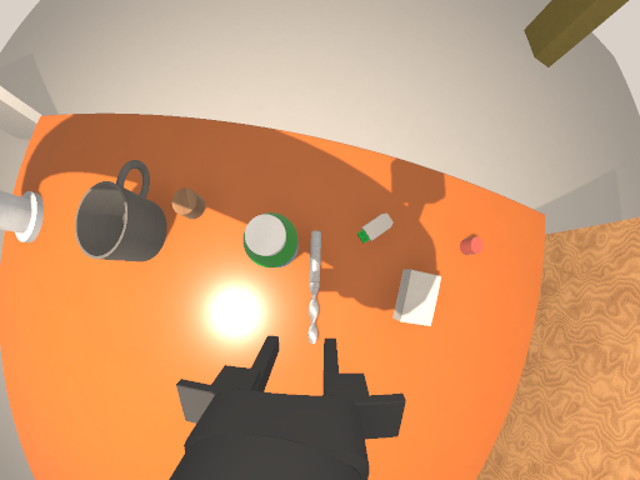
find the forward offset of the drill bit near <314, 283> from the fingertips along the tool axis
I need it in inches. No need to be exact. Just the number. 5
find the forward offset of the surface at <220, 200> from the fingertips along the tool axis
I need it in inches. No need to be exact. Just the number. 6
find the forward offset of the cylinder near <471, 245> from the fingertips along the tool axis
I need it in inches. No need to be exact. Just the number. 6
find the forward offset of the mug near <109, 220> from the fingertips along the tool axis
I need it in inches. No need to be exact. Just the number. 4
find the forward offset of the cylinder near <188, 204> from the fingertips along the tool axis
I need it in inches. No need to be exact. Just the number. 4
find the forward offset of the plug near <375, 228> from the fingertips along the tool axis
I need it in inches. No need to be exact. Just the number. 6
